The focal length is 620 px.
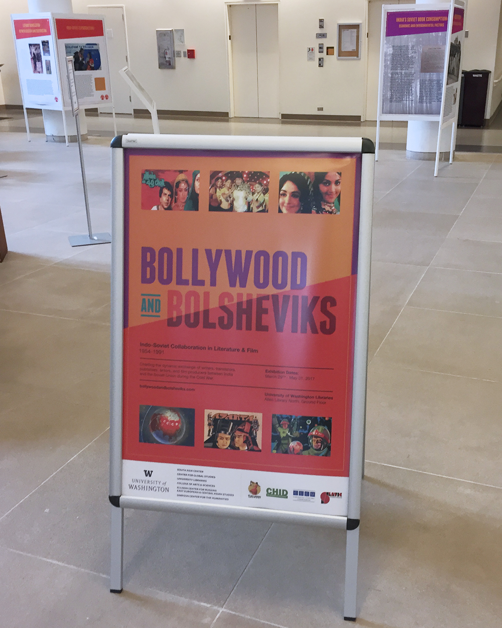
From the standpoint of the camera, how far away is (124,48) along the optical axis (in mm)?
15812

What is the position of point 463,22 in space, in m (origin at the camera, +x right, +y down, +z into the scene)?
(2.89, -3.96, 8.41)

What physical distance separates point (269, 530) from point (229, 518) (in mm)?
183

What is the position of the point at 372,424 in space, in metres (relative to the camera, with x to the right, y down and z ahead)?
(0.55, 0.50, 2.80)

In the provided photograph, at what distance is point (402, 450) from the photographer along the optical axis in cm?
262

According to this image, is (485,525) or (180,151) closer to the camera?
(180,151)

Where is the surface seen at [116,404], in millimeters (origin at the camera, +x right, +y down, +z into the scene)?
(-404, 270, 1849)

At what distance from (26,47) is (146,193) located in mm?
9876

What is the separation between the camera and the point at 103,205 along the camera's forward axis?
6988 millimetres

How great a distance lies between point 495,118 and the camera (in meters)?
13.9

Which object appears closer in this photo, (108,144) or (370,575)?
(370,575)

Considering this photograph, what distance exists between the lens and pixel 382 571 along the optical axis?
2016 mm

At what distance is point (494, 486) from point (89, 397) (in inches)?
74.4

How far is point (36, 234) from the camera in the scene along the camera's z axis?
585 centimetres

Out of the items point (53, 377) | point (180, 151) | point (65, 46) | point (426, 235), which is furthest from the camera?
point (65, 46)

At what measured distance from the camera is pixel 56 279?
15.3ft

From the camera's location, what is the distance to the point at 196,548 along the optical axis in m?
2.13

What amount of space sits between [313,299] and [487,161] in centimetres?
833

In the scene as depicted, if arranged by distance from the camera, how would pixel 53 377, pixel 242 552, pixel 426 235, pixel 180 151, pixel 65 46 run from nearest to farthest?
pixel 180 151 < pixel 242 552 < pixel 53 377 < pixel 426 235 < pixel 65 46

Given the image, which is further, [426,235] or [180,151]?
[426,235]

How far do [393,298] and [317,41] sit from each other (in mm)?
11665

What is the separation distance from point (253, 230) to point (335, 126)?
1259cm

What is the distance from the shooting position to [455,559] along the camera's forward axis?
81.0 inches
